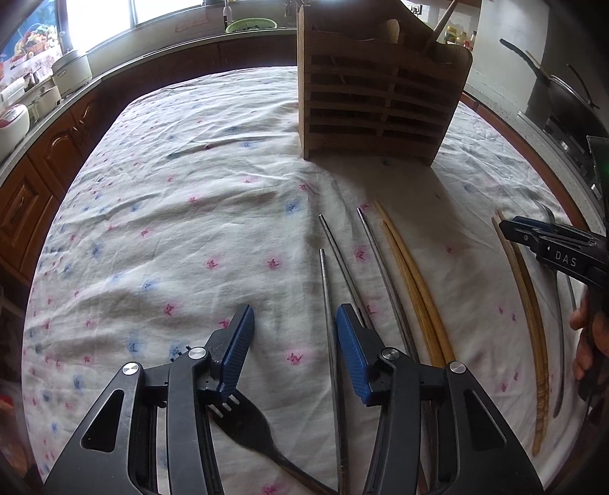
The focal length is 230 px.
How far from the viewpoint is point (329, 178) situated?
0.18 m

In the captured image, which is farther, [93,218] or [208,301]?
[93,218]

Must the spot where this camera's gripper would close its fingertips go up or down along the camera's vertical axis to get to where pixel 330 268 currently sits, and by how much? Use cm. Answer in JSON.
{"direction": "up", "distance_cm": 2.3}

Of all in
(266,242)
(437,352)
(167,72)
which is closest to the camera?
(437,352)

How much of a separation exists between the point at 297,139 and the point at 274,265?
14.5cm

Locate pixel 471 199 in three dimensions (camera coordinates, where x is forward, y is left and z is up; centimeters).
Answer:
(18.3, -17.9, 5.1)

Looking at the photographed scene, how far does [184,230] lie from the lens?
0.15 m

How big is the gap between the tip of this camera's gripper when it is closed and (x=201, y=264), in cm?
6.4

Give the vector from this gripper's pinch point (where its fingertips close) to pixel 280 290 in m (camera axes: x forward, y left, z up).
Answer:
(0.002, 0.007, 0.012)

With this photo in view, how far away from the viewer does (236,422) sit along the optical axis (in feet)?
0.30

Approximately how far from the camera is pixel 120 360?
0.338 ft

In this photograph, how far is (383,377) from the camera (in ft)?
0.22

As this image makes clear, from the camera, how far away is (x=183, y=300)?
12.7 cm

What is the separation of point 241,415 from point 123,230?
16.1cm

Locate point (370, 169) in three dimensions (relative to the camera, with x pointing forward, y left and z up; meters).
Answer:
(0.195, -0.069, 0.072)

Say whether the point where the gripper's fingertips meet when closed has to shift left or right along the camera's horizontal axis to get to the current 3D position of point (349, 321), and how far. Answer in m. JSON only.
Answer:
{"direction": "right", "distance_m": 0.025}

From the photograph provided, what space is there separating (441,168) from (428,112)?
0.07 metres

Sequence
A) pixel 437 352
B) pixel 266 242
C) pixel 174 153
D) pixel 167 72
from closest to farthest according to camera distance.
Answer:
pixel 437 352 → pixel 266 242 → pixel 174 153 → pixel 167 72

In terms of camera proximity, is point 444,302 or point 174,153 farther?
point 174,153

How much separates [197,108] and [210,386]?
34.4 cm

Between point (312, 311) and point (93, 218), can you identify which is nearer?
point (312, 311)

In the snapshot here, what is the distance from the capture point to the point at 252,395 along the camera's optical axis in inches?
3.97

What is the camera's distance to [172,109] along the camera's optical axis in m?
0.28

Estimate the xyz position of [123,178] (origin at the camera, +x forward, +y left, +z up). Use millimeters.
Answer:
(194, 181, 76)

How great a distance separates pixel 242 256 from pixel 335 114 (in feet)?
0.44

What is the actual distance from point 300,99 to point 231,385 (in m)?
0.21

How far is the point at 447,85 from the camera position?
0.13 meters
